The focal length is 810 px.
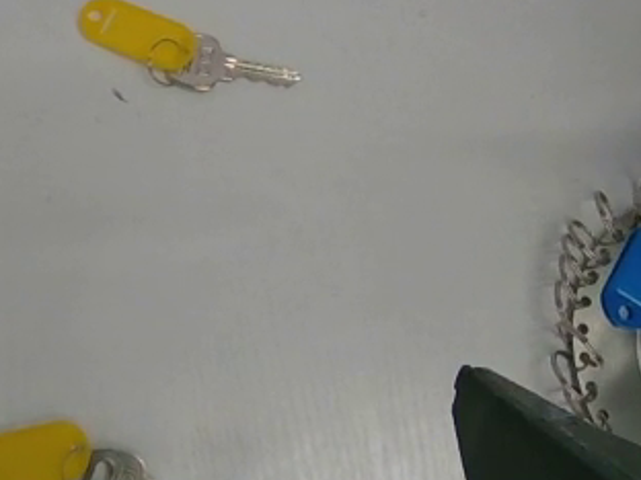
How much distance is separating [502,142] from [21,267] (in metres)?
0.199

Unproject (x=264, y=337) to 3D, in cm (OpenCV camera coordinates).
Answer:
(-2.1, 3.6, 29.8)

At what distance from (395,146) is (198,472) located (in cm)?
15.1

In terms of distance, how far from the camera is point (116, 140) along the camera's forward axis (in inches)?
12.11

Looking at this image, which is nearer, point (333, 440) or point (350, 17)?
point (333, 440)

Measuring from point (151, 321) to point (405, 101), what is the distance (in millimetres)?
139

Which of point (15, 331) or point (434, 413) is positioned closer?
point (15, 331)

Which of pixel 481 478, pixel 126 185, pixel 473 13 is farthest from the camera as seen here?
pixel 473 13

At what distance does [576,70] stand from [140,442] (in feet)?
0.788

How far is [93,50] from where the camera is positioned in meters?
0.317

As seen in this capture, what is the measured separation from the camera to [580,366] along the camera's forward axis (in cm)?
32.3

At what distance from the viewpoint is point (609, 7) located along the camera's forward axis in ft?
1.243

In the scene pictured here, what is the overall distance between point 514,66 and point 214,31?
128 millimetres

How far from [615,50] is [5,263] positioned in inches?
10.74

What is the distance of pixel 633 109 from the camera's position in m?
0.365

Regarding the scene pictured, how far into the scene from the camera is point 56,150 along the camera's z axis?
301mm

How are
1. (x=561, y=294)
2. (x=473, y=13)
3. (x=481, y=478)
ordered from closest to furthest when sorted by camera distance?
(x=481, y=478), (x=561, y=294), (x=473, y=13)

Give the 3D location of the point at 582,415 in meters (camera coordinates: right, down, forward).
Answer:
(0.099, 0.067, 0.317)

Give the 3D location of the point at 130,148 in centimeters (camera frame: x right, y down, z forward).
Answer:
(-7.4, -3.5, 30.8)

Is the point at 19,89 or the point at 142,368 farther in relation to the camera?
the point at 19,89

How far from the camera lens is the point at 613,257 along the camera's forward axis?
34.0 centimetres

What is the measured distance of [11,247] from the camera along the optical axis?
286 mm

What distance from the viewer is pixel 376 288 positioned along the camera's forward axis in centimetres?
31.4
